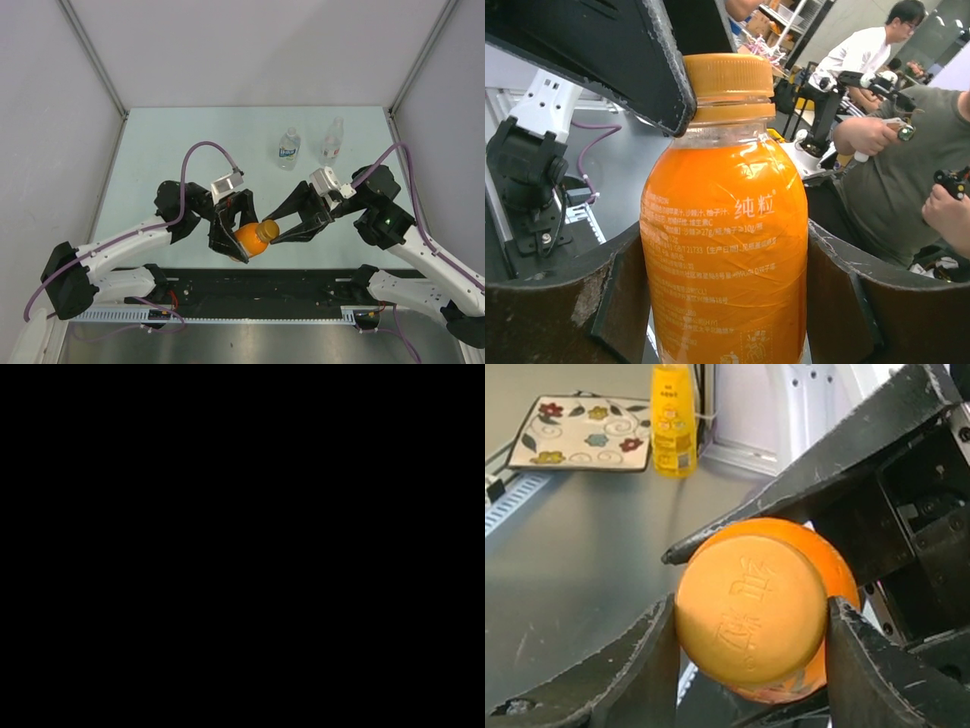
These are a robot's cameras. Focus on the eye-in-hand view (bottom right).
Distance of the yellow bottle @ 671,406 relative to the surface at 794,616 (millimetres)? 663 millimetres.
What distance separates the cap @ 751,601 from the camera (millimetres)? 130 millimetres.
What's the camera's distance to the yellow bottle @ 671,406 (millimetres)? 750 millimetres.
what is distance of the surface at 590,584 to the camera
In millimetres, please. 682 millimetres.
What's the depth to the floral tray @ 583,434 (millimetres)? 900 millimetres.
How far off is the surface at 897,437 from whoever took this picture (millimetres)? 182 millimetres.
